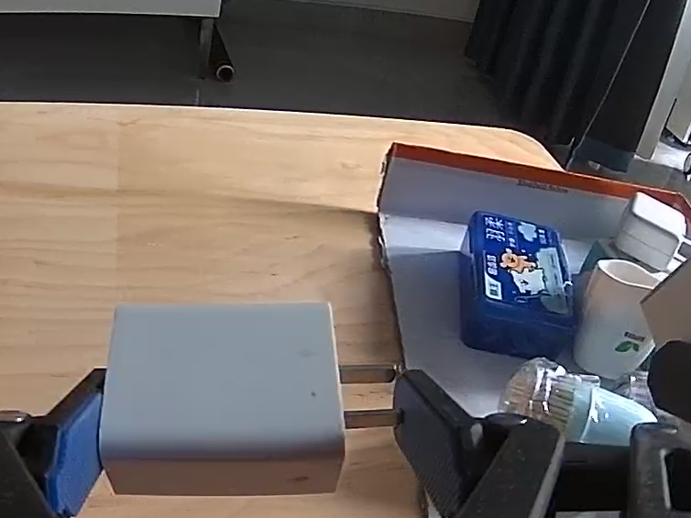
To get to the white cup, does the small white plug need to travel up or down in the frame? Down
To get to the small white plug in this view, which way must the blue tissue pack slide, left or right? Right
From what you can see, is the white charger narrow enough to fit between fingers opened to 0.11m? Yes
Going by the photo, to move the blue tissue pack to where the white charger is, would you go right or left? Left
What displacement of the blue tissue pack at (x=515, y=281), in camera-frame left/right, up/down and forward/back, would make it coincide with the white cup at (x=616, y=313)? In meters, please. Right: 0.045m, then down: 0.015m, then back: 0.033m
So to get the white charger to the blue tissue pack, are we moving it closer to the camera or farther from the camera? Farther
